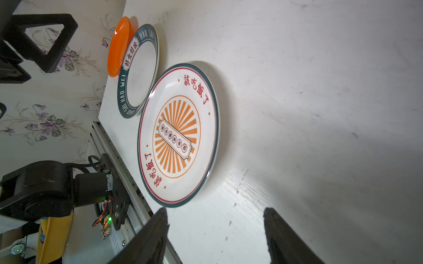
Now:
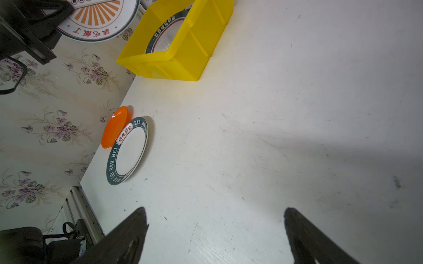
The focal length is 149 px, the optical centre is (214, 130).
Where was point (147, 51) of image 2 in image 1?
out of view
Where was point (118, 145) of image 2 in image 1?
[126, 71]
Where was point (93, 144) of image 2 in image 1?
[102, 75]
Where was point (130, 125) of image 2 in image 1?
[135, 41]
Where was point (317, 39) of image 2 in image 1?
out of view
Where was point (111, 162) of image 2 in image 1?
[121, 93]
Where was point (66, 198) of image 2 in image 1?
[90, 133]
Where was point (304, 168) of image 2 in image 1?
out of view
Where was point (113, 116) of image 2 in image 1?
[115, 34]
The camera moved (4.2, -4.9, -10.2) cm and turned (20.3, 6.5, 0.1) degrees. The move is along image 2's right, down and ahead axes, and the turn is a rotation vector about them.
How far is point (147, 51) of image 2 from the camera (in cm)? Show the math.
Same point in image 1: out of view, so can't triangulate
Depth ≈ 45.5 cm
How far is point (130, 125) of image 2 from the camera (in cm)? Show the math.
Same point in image 1: (135, 41)
Lens distortion: small, but non-square pixels can throw off triangulation
Depth ≈ 45.4 cm
